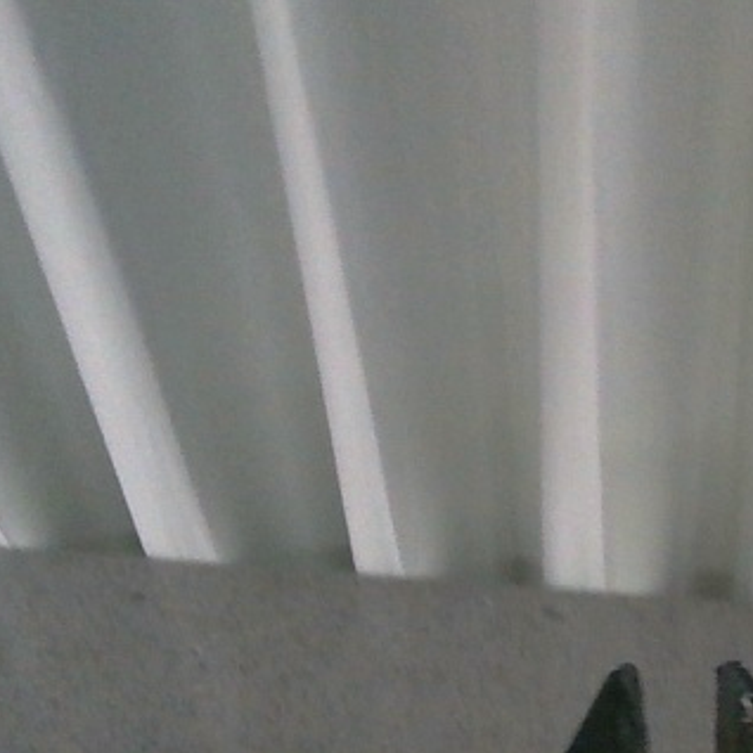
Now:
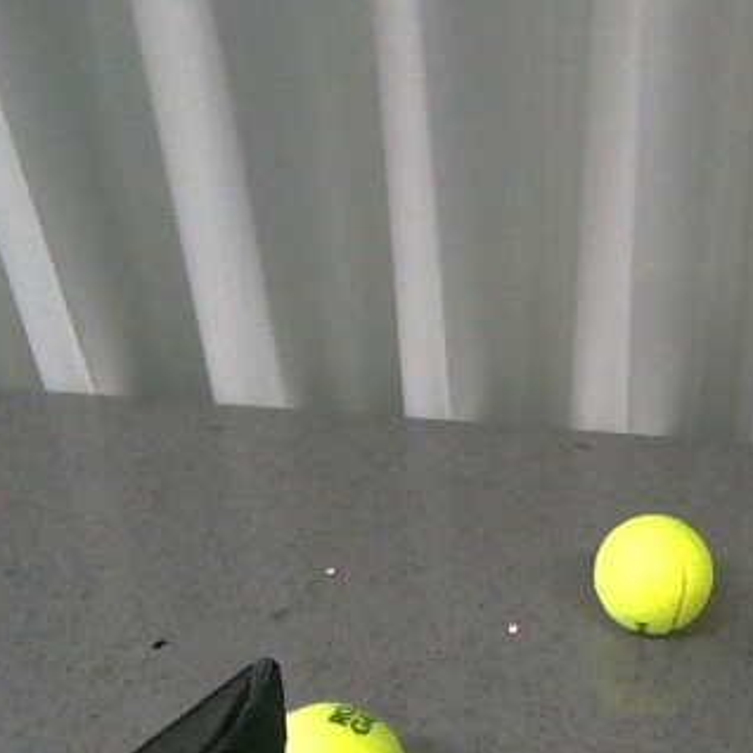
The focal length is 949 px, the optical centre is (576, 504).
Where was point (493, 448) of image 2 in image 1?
[450, 619]
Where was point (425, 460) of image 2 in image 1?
[368, 640]
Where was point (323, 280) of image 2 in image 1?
[252, 426]
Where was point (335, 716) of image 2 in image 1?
out of view
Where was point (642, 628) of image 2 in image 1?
out of view
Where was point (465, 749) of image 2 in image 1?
out of view
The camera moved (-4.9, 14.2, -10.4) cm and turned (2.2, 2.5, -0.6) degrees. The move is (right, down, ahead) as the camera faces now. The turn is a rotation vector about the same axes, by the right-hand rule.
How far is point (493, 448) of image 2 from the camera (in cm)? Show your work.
In image 1: (450, 619)
Lens distortion: small
Corrected for the turn = (450, 619) rotated by (-2.2, -2.5, 0.6) degrees = (405, 656)
Parallax in y = 656 - 448 = 208 px
Pixels from centre = 656 - 504 = 152 px
Depth = (focal length × move down - pixels from centre × move ahead) / parallax = (949 × 14.2 - 152 × (-10.4)) / 208 = (13475.8 - (-1580.8)) / 208 = 15056.6 / 208 = 72.4 cm
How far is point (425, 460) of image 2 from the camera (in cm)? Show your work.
In image 1: (368, 640)
Lens distortion: small
Corrected for the turn = (368, 640) rotated by (-2.2, -2.5, 0.6) degrees = (321, 677)
Parallax in y = 677 - 460 = 217 px
Pixels from centre = 677 - 504 = 173 px
Depth = (focal length × move down - pixels from centre × move ahead) / parallax = (949 × 14.2 - 173 × (-10.4)) / 217 = (13475.8 - (-1799.2)) / 217 = 15275 / 217 = 70.4 cm
